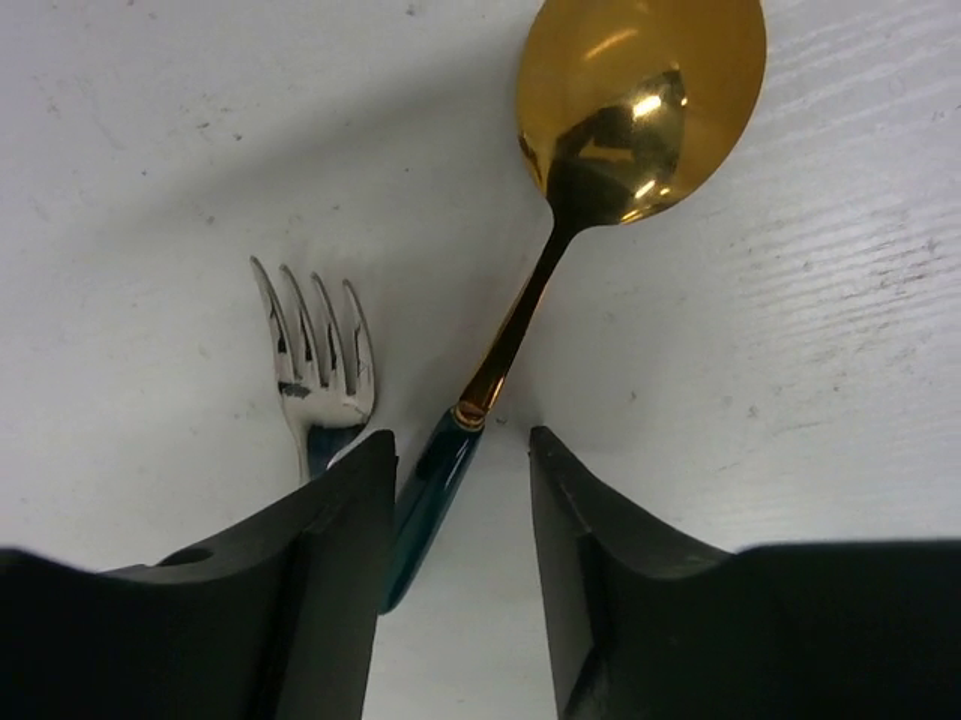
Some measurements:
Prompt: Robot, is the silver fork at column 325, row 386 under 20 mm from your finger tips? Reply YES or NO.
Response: NO

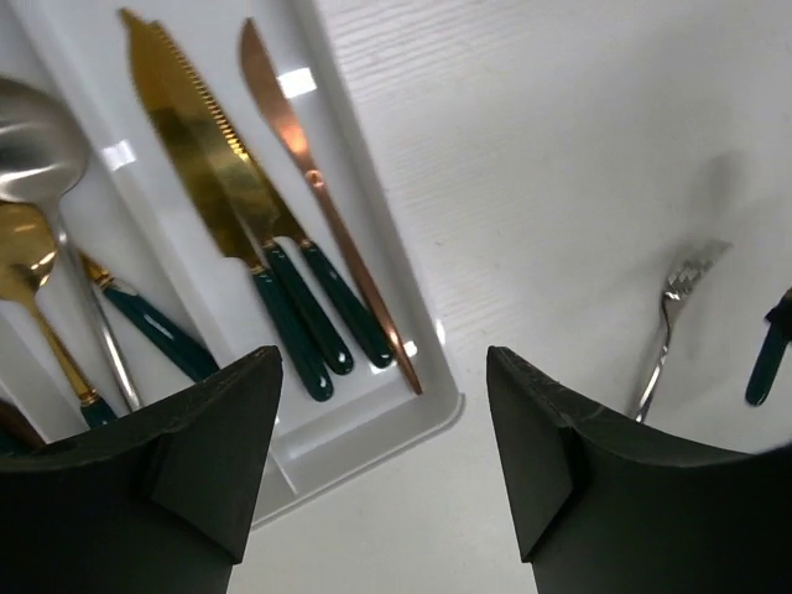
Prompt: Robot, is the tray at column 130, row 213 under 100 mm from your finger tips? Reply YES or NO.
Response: NO

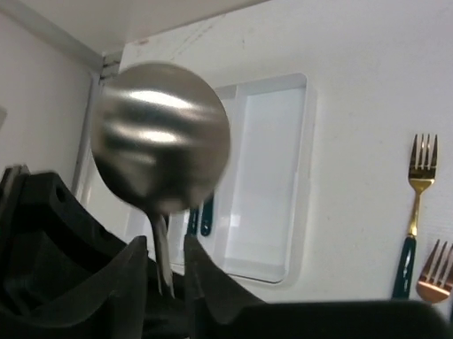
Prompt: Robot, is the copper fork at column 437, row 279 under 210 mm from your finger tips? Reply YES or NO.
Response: NO

